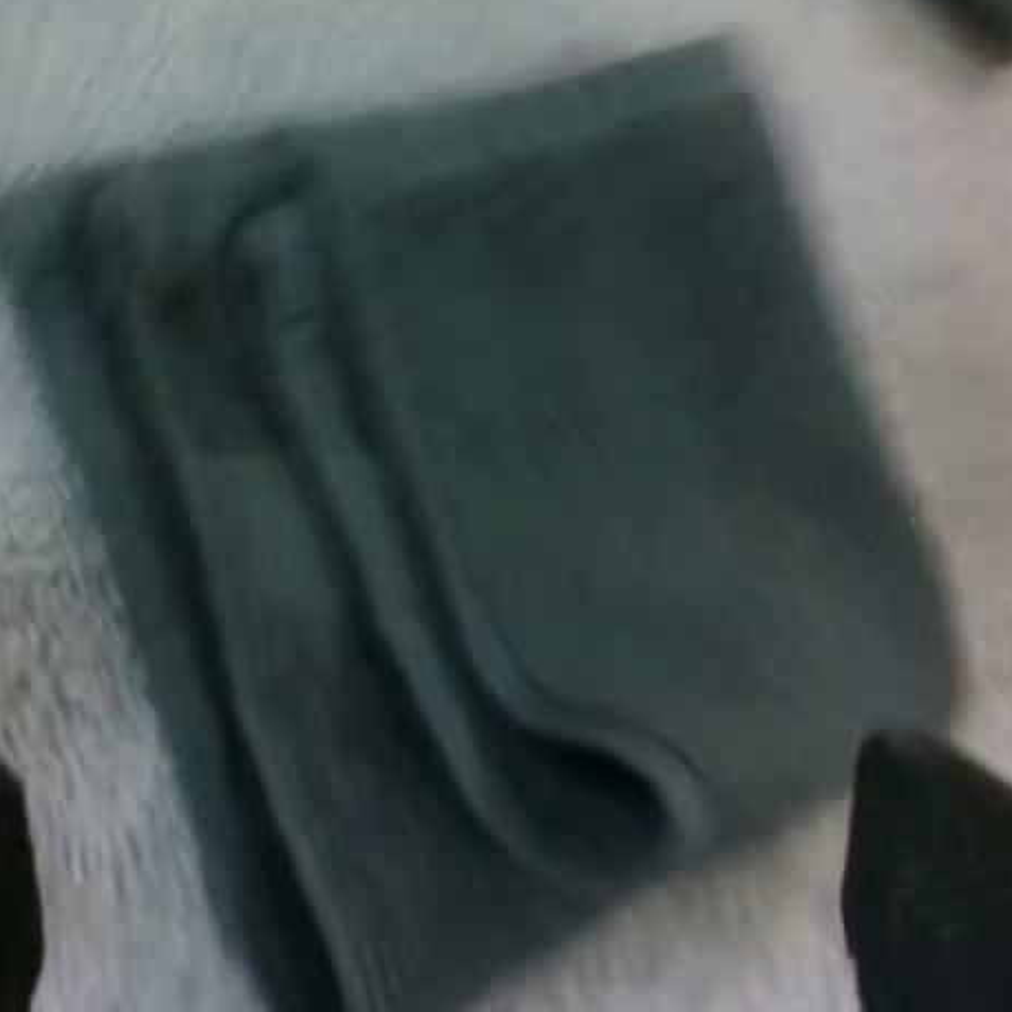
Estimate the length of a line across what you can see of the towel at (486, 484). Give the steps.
Physical span ≈ 13.3 cm
Edge pixels: (355, 117), (633, 891)
Span in pixels = √((633 − 355)² + (891 − 117)²) = 822 px
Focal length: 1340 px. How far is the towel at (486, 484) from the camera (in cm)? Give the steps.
Distance from the camera = focal length × physical span ÷ span in pixels = 1340 × 13.3 ÷ 822 = 21.7 cm
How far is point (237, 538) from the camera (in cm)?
18.6
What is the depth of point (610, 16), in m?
0.26
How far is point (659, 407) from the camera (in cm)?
24.6
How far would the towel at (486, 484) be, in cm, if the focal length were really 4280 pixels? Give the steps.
Distance from the camera = focal length × physical span ÷ span in pixels = 4280 × 13.3 ÷ 822 = 69.3 cm
